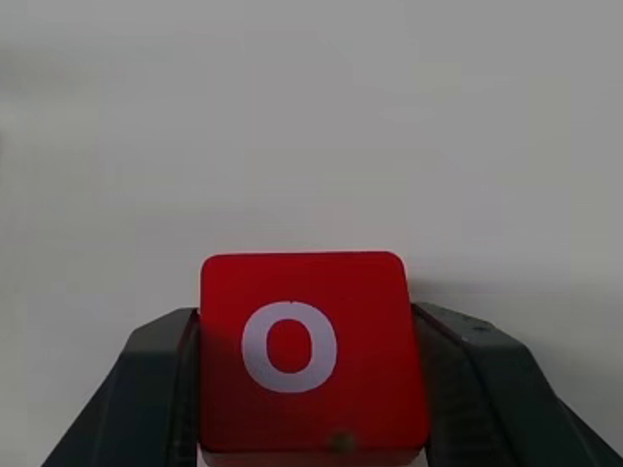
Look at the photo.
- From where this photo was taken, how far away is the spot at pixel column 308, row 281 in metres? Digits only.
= 0.100
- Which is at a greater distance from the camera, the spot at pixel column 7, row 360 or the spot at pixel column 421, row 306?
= spot at pixel column 7, row 360
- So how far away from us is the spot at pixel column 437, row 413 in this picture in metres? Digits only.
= 0.087
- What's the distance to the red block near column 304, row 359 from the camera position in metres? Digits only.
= 0.094
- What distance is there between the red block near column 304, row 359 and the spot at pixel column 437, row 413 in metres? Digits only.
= 0.019
